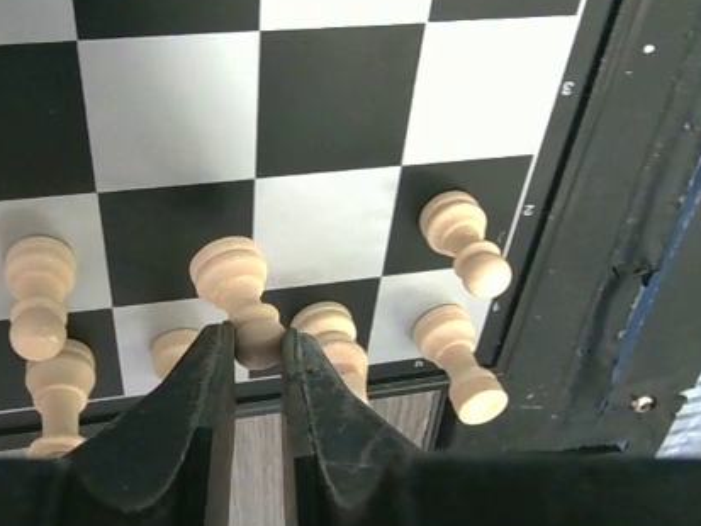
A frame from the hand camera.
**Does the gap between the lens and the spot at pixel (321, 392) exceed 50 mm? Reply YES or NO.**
YES

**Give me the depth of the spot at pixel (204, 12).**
approx. 139 mm

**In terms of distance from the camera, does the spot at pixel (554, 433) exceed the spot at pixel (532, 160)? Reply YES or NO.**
YES

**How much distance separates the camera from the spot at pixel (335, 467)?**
approx. 77 mm

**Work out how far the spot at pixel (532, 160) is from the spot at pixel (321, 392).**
approx. 108 mm

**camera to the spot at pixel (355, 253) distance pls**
approx. 192 mm

